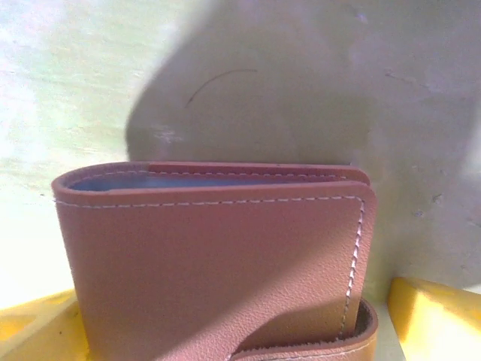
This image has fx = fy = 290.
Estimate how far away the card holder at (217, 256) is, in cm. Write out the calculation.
Physical span ≈ 6.8 cm
Edges: (69, 261), (367, 261)
Apparent span = 367 - 69 = 298 px
Distance = focal length · physical span / apparent span = 290 · 6.8 / 298 = 6.6 cm
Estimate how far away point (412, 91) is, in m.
0.07
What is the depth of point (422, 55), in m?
0.07
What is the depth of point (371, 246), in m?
0.09
